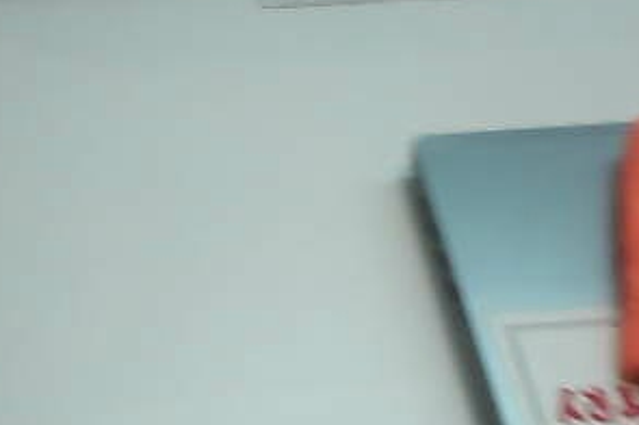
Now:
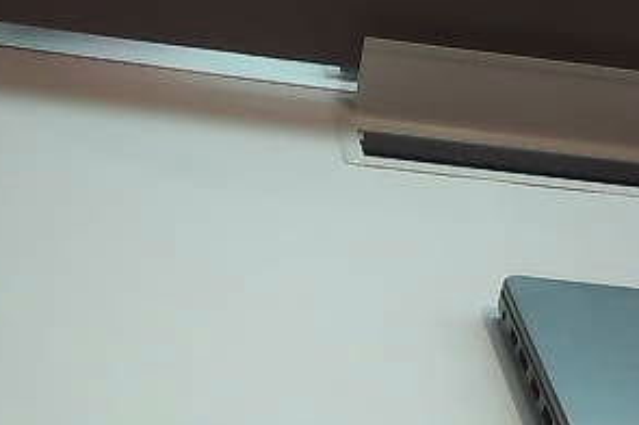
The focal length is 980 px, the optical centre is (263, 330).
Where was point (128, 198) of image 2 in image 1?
[51, 101]
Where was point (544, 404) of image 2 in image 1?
[450, 277]
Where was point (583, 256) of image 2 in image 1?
[500, 83]
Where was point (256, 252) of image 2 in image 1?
[180, 145]
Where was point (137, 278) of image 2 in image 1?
[70, 200]
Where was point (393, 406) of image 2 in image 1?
[314, 301]
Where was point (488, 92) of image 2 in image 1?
out of view
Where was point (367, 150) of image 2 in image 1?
out of view
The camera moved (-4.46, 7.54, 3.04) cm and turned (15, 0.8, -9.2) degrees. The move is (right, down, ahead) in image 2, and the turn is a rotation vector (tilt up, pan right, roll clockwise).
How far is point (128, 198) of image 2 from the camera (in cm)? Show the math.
In image 1: (51, 101)
Lens distortion: small
Corrected for the turn = (51, 101) rotated by (-15, -0.8, 9.2) degrees = (61, 329)
Shift in y = 329 - 198 = 131 px
Pixels from centre = 329 - 330 = -1 px
Depth = (focal length × move down - pixels from centre × move ahead) / shift = (980 × 7.54 - (-1) × 3.04) / 131 = (7389.2 - (-3.04)) / 131 = 7392.24 / 131 = 56.4 cm
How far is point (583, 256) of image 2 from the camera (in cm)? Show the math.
In image 1: (500, 83)
Lens distortion: small
Corrected for the turn = (500, 83) rotated by (-15, -0.8, 9.2) degrees = (495, 382)
Shift in y = 382 - 256 = 126 px
Pixels from centre = 382 - 330 = 52 px
Depth = (focal length × move down - pixels from centre × move ahead) / shift = (980 × 7.54 - 52 × 3.04) / 126 = (7389.2 - 158.08) / 126 = 7231.12 / 126 = 57.4 cm
